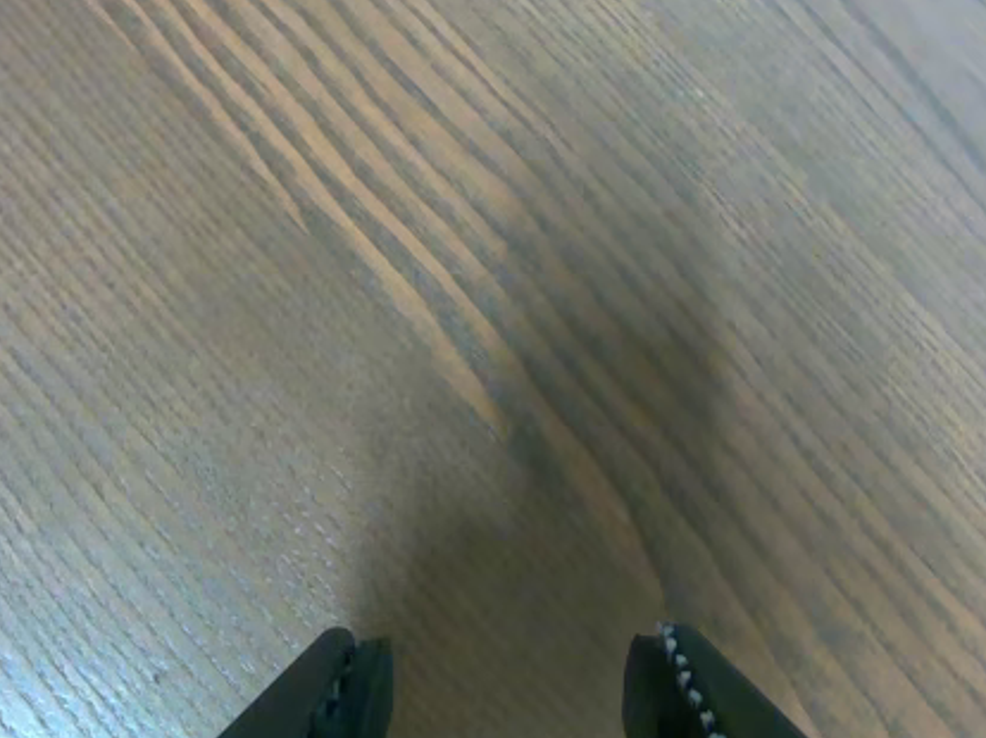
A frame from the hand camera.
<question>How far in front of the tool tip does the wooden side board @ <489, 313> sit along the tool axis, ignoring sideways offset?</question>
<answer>13.2 cm</answer>
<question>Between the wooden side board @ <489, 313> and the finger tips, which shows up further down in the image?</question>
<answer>the finger tips</answer>
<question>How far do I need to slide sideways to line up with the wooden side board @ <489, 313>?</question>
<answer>left 0.6 cm</answer>
